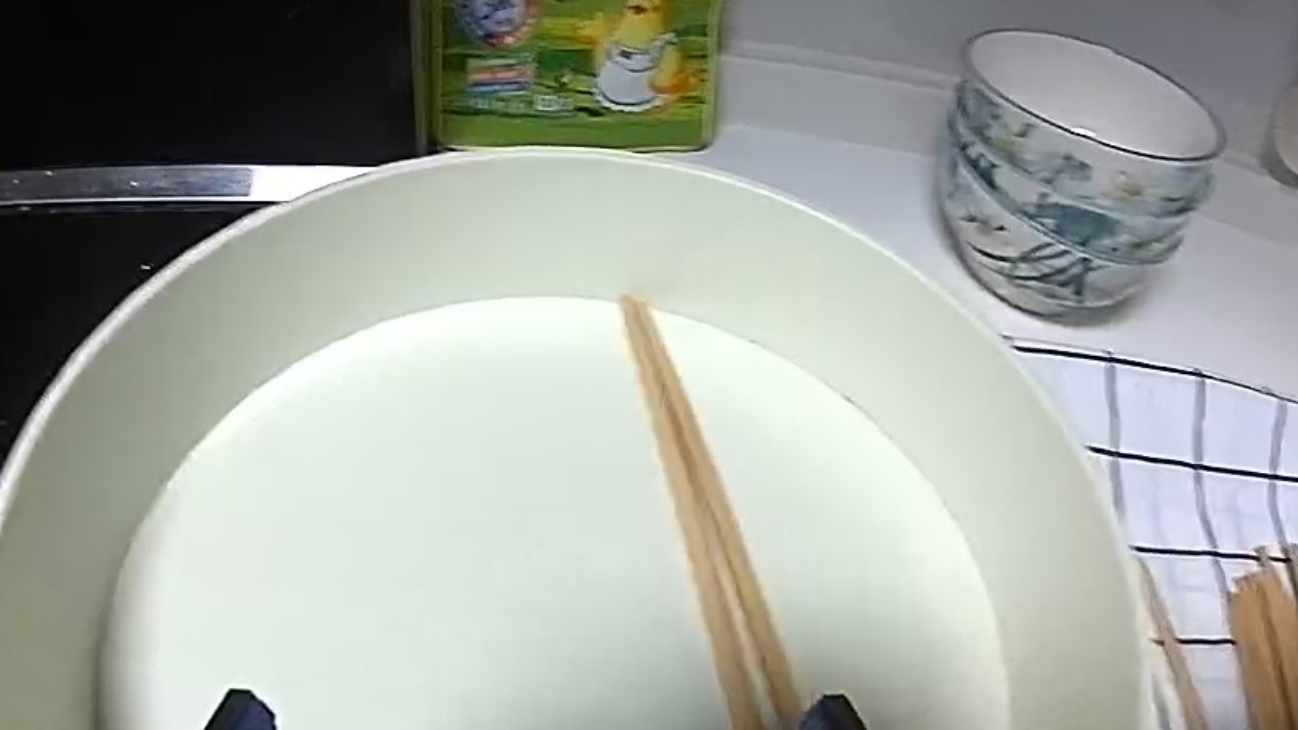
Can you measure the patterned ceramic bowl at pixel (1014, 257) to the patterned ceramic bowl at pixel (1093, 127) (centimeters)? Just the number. 9.1
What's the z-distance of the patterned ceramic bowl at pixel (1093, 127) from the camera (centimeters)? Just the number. 35.5
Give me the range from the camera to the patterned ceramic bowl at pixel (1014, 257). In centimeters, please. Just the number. 34.1
